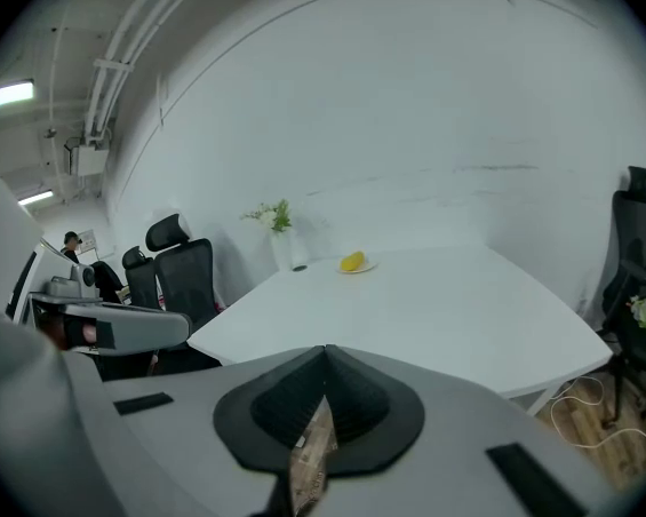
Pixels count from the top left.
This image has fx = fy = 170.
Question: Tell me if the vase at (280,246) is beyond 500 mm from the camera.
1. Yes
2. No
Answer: 1

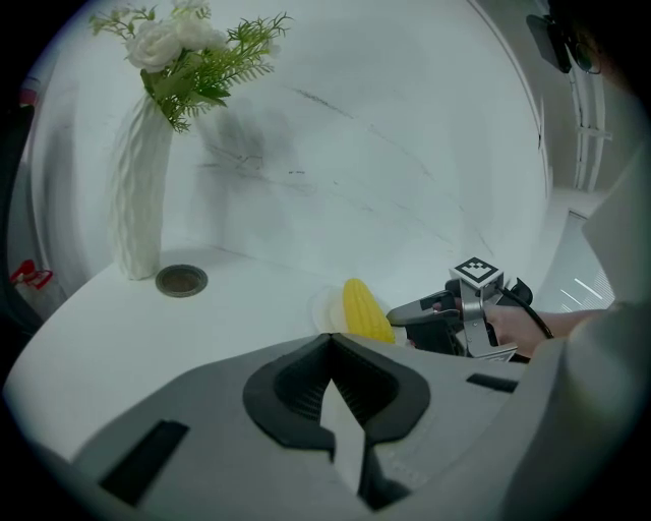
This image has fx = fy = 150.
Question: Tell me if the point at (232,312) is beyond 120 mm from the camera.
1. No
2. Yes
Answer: 2

